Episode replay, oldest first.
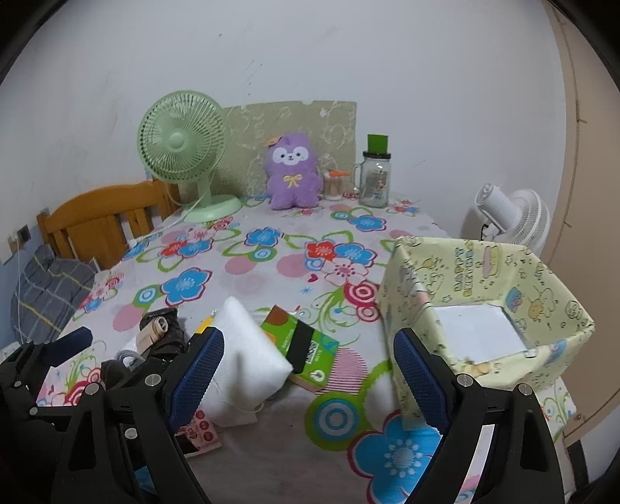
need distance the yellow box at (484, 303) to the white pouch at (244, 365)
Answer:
My estimate is 28.5 centimetres.
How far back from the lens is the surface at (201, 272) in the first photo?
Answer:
Around 35.4 centimetres.
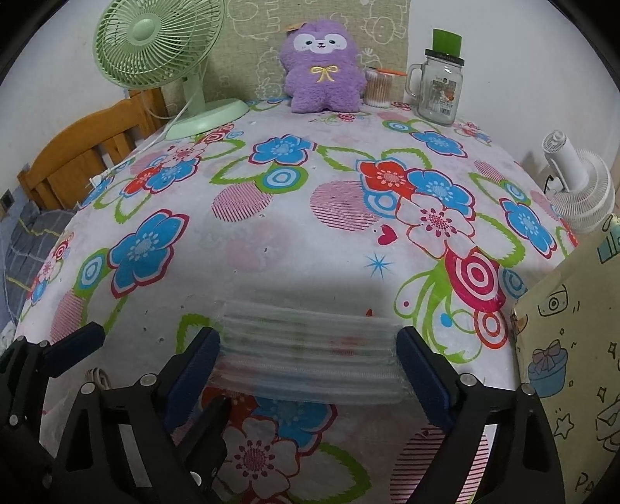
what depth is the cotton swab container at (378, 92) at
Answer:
I'd say 34.2 centimetres.
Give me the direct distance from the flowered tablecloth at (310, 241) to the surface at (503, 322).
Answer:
My estimate is 14.3 centimetres.
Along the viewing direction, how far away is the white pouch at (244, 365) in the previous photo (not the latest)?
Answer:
14.7 centimetres.
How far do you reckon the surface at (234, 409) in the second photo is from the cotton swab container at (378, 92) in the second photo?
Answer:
Just about 49.0 centimetres.
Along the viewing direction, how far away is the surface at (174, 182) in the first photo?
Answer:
It's roughly 46.4 centimetres from the lens.
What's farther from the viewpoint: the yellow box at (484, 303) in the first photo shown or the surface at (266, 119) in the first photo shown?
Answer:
The surface at (266, 119) in the first photo shown is more distant.
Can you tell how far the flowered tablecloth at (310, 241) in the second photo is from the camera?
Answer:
15.9 centimetres or so.
